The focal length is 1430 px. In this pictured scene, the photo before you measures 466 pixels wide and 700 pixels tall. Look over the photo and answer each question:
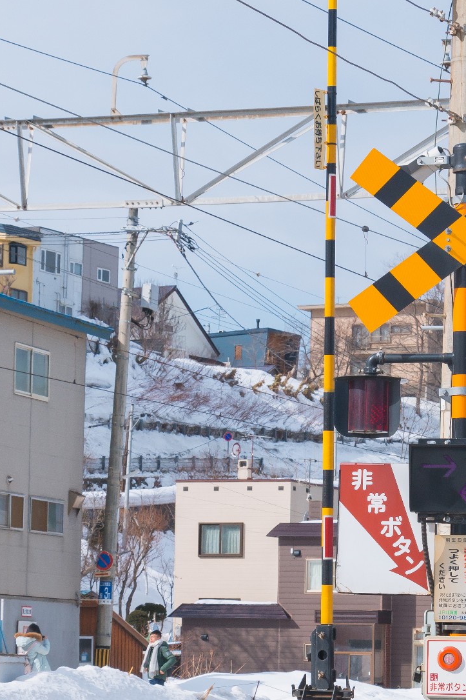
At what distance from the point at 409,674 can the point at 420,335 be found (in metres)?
25.4

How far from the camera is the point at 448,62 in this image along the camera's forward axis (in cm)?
1241

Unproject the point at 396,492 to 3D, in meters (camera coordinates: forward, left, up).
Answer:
(8.48, -0.97, -0.85)

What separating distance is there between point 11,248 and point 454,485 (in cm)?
6129

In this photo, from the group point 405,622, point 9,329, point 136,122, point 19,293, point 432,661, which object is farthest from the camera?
point 19,293

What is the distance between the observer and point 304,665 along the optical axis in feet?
162

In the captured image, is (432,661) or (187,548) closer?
(432,661)

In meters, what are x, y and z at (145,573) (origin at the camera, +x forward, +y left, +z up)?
(69.38, 4.21, -10.80)

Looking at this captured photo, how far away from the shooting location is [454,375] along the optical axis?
8.82m

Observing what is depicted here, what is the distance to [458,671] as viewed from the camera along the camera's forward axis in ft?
27.0

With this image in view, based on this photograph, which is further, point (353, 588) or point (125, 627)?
point (125, 627)

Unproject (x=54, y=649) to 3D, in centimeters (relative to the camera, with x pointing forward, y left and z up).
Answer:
(3595, 447, -750)

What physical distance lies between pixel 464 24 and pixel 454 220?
6.57ft

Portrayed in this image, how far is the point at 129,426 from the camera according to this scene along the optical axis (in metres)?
76.0

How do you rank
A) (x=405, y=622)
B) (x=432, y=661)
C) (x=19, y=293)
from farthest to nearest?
(x=19, y=293) → (x=405, y=622) → (x=432, y=661)

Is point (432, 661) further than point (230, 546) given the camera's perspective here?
No

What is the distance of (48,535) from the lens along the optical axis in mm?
35678

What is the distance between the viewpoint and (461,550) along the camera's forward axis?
27.8 feet

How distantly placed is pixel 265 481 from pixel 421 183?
139ft

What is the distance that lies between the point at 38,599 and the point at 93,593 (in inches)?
127

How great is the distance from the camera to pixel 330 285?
9224 millimetres

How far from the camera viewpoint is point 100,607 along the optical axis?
3606cm

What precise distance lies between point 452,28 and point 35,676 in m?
18.1
